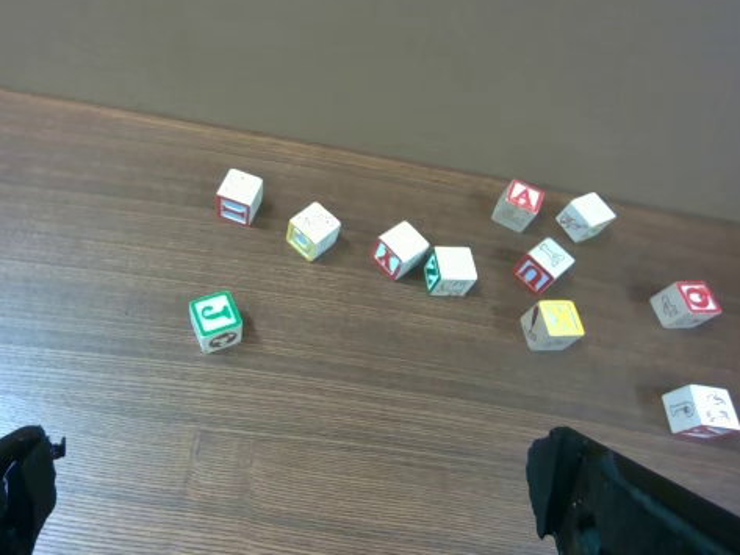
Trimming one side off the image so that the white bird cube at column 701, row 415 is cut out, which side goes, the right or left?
right
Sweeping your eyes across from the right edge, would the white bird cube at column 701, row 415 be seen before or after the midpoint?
before
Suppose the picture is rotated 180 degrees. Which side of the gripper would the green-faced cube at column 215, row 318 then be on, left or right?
right
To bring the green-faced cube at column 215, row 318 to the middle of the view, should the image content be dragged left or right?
right
